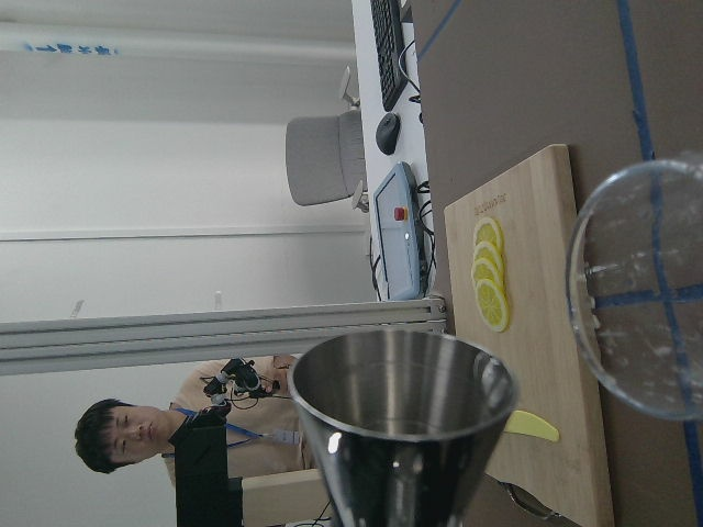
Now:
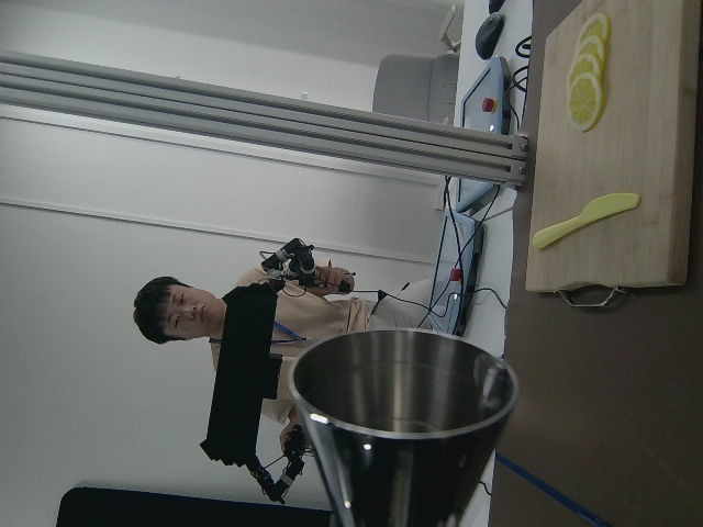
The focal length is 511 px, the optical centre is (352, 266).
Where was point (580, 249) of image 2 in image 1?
[513, 453]
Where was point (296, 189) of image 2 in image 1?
[224, 261]
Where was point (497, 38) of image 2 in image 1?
[396, 137]
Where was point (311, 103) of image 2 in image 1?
[226, 312]
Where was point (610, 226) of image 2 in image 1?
[537, 445]
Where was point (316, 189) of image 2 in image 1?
[246, 257]
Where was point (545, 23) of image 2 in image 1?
[440, 183]
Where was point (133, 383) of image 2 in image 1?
[88, 499]
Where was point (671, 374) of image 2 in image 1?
out of view
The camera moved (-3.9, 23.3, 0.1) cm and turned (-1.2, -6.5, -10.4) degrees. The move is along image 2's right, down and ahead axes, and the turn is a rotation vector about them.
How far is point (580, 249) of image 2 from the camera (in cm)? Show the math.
In image 1: (513, 453)
Lens distortion: small
With the camera's turn undone = (513, 453) rotated by (1.2, 6.5, 10.4) degrees = (540, 480)
Parallax in y = 480 − 249 = 231 px
Pixels from centre = 480 − 266 = 214 px
Depth = (focal length × move down − pixels from centre × move ahead) ÷ parallax = (511 × 23.3 − 214 × 0.1) ÷ 231 = (11906.3 − 21.4) ÷ 231 = 11884.9 ÷ 231 = 51.4 cm
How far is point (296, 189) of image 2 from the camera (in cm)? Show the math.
In image 1: (224, 261)
Lens distortion: small
With the camera's turn undone = (224, 261) rotated by (1.2, 6.5, 10.4) degrees = (288, 233)
Parallax in y = 233 − 189 = 44 px
Pixels from centre = 233 − 266 = -33 px
Depth = (focal length × move down − pixels from centre × move ahead) ÷ parallax = (511 × 23.3 − (-33) × 0.1) ÷ 44 = (11906.3 − (-3.3)) ÷ 44 = 11909.6 ÷ 44 = 270.7 cm
